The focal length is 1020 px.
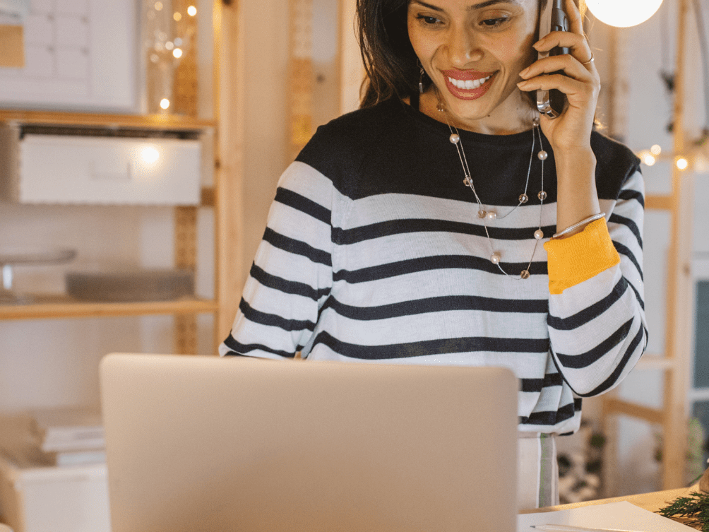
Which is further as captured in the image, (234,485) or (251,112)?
(251,112)

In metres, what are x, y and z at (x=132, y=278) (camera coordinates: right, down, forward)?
(-0.51, 0.03, 2.39)

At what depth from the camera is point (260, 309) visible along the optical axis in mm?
1303

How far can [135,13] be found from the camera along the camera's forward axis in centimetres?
234

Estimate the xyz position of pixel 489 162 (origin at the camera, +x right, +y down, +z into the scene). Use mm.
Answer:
(189, -145, 1415)

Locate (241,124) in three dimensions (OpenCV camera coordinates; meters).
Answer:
(-0.27, -0.34, 2.46)

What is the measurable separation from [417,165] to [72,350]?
1.55m

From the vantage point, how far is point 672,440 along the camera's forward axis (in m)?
2.97

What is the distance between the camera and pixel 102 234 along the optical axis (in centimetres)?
267

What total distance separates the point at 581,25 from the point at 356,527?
782mm

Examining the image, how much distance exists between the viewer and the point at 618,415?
10.6 feet

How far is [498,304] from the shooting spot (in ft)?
4.41

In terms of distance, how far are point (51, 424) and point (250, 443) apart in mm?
1654

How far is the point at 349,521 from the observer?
80cm

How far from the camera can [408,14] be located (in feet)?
4.48

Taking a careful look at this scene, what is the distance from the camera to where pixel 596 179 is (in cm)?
136

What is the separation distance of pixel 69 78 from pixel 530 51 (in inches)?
51.7

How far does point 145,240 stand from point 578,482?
148 centimetres

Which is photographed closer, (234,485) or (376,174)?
(234,485)

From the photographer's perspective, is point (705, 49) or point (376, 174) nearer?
point (376, 174)

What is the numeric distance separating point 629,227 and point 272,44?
1.68m

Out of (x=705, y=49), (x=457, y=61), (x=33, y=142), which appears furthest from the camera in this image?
(x=705, y=49)

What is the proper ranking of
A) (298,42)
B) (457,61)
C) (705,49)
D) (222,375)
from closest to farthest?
(222,375) → (457,61) → (298,42) → (705,49)
